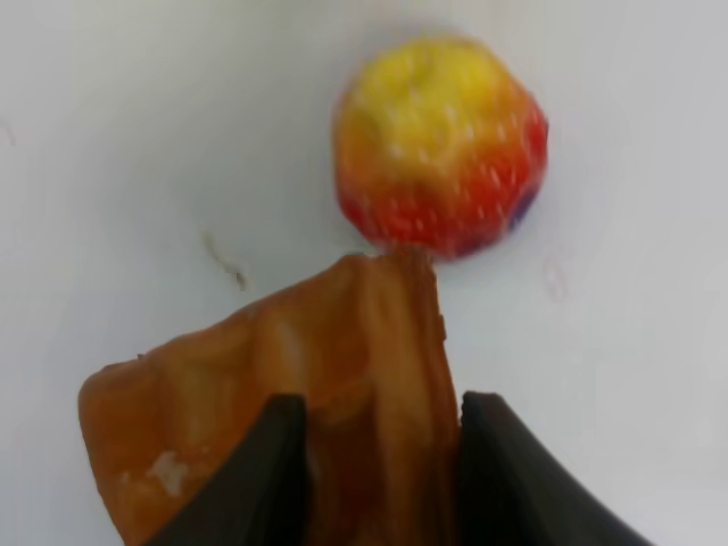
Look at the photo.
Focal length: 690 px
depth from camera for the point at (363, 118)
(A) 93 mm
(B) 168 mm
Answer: (B)
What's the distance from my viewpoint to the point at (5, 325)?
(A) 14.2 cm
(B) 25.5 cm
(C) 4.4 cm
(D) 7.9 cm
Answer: (B)
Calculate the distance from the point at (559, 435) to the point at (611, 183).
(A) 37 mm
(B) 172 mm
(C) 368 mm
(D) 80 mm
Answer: (D)
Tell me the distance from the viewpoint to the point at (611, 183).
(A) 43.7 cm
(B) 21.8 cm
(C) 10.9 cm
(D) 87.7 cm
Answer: (B)
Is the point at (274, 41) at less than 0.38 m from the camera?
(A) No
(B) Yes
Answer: (B)
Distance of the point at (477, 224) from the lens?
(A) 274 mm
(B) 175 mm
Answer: (B)
